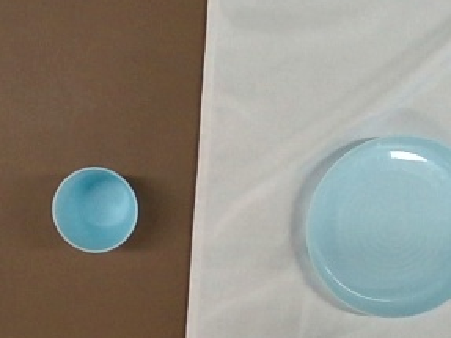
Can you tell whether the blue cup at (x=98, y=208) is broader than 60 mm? Yes
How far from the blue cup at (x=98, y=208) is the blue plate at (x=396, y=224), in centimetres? About 30.6 cm.
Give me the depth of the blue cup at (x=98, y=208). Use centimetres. It's about 61.8 cm away.
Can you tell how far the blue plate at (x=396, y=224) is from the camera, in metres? About 0.623 m.
